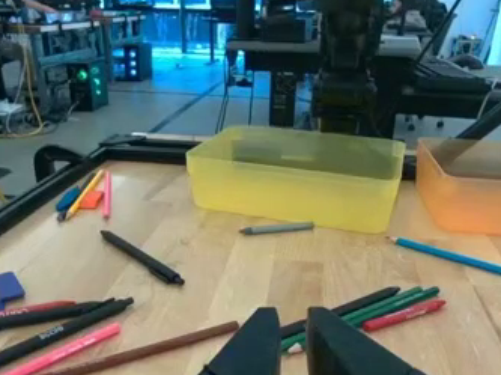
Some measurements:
**Question:** If this image is rotated 90 degrees counterclockwise, would the blue eraser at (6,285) end up above or below the gripper?
[1] below
[2] above
**Answer:** 1

**Question:** Which half of a mirrored copy of this photo contains the blue eraser, right or left?
[1] left
[2] right
**Answer:** 2

